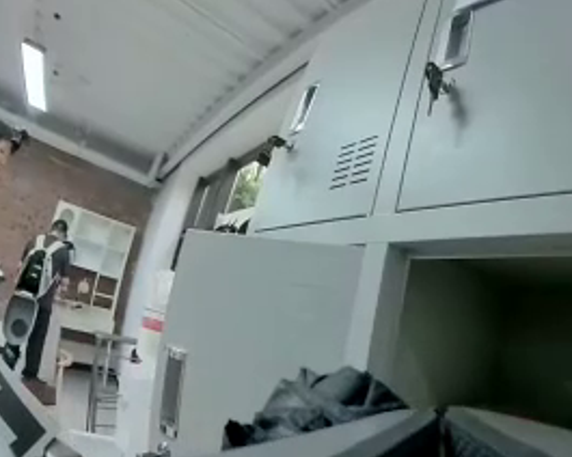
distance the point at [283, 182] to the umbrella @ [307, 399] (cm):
41
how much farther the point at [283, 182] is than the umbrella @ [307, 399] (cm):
38
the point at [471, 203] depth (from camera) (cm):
22
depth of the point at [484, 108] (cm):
24
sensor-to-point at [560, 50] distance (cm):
19
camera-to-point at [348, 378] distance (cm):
13
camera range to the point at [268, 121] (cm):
259
